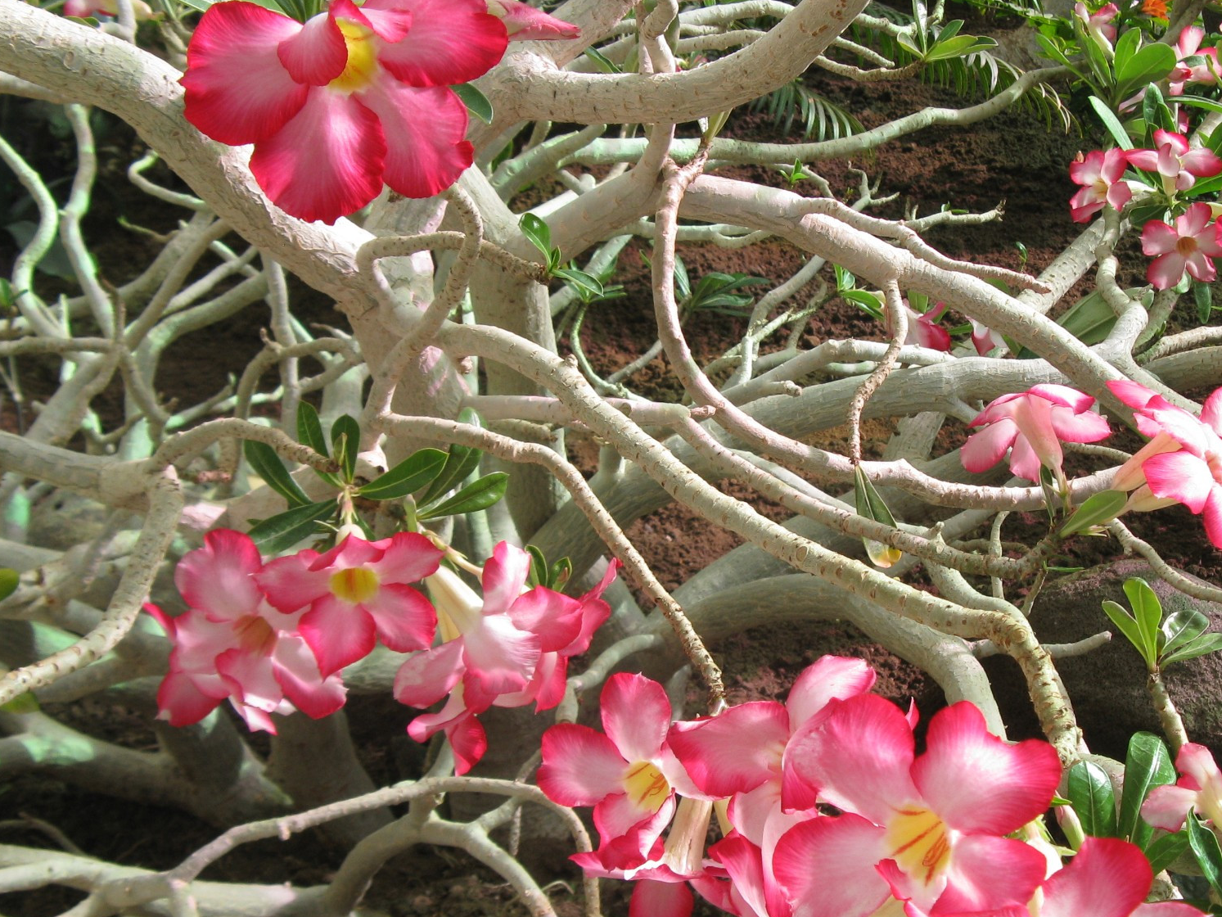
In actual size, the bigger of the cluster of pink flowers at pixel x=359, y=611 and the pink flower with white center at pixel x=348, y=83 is the cluster of pink flowers.
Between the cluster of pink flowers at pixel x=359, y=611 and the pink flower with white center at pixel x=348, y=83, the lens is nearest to the pink flower with white center.
